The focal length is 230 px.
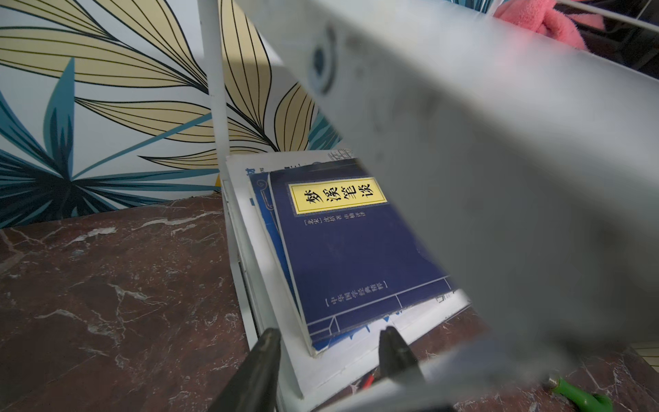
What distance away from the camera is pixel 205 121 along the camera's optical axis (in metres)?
0.373

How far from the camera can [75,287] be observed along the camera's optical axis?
0.297m

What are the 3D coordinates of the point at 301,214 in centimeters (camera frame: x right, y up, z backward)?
(-2.3, -0.7, -18.9)

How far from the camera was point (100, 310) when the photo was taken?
11.37 inches

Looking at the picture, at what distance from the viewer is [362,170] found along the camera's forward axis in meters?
0.242

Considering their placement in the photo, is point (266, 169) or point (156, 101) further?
point (156, 101)

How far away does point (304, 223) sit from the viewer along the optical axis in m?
0.184

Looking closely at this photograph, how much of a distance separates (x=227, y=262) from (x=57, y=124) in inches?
10.54

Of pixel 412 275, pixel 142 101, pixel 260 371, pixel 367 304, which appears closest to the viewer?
pixel 260 371

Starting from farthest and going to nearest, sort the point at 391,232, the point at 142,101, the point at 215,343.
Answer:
the point at 142,101 > the point at 215,343 > the point at 391,232

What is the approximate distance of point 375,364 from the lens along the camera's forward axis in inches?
6.44

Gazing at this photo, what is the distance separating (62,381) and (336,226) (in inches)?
13.06

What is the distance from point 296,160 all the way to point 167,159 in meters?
0.277

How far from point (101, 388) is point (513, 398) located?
0.532m

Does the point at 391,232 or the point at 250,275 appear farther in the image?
the point at 391,232

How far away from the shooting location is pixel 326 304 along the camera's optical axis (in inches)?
5.84

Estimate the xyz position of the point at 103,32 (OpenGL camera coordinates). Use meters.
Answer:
(-0.254, 0.182, -0.259)

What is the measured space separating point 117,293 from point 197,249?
0.344 feet

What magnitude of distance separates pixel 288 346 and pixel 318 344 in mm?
20

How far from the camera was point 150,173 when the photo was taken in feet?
1.263

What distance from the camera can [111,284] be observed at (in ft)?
1.017

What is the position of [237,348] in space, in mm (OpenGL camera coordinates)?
(-118, -173, -297)
